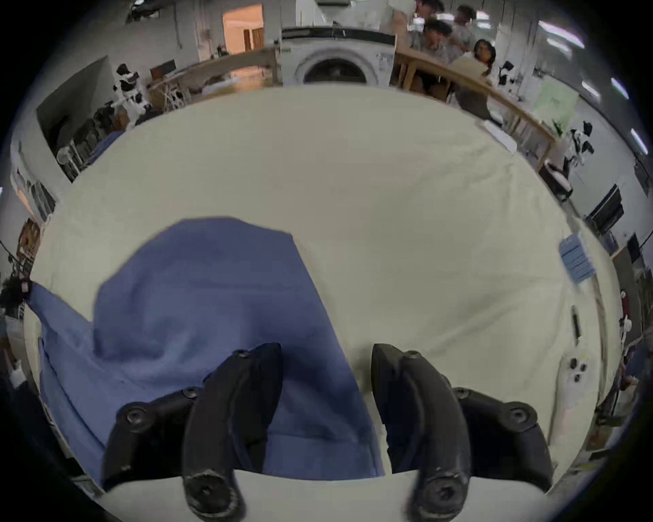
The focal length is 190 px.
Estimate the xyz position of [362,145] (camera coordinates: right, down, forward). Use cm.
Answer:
(4.8, -15.4, 22.6)

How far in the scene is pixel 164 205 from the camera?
0.567ft

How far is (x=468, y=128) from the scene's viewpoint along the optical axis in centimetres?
33.6

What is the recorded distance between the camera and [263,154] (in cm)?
21.2

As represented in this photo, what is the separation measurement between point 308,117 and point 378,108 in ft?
0.551

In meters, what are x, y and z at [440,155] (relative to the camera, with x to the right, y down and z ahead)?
(0.174, -0.162, 0.234)

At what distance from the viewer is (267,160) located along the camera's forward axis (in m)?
0.205

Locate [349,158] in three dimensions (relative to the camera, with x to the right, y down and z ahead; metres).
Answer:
(0.028, -0.122, 0.209)

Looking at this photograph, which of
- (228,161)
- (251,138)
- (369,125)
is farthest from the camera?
(369,125)

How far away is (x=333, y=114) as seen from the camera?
0.284 m

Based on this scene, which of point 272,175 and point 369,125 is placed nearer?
point 272,175

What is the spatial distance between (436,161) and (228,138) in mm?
318

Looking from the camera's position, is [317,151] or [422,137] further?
[422,137]

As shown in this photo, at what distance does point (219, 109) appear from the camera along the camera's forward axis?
0.347 m

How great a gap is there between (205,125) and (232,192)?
0.958ft

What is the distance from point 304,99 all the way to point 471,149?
37.6 centimetres

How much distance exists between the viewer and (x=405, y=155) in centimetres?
22.1

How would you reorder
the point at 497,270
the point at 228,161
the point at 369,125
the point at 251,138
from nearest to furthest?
1. the point at 497,270
2. the point at 228,161
3. the point at 251,138
4. the point at 369,125

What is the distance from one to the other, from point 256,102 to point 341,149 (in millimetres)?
338

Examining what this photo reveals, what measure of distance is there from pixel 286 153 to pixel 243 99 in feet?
1.356

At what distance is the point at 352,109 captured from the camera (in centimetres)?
30.5

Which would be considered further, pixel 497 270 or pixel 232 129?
pixel 232 129

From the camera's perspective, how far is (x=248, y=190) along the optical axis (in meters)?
0.182
